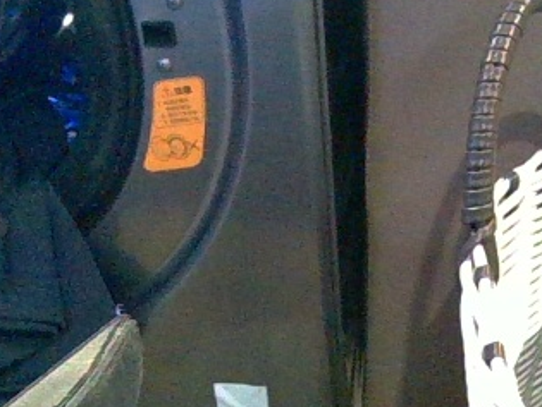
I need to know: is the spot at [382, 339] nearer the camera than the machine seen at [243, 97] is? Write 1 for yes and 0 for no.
0
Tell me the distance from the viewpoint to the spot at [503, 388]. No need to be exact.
That's 20 cm.
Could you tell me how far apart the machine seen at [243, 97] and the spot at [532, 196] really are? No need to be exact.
About 18 cm apart.
